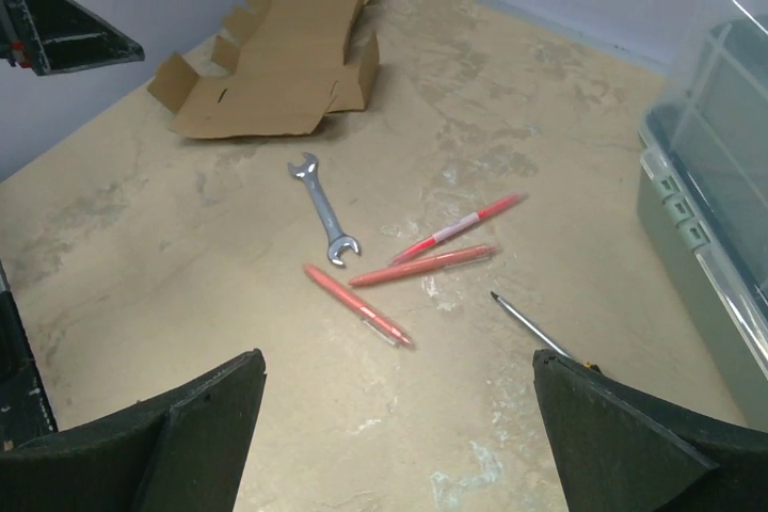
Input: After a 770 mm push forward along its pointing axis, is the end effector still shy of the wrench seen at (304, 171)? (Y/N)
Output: N
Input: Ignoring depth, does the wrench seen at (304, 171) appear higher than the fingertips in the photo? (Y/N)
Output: Y
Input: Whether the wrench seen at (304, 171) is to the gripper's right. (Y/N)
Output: N
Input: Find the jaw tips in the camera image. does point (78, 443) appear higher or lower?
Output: lower
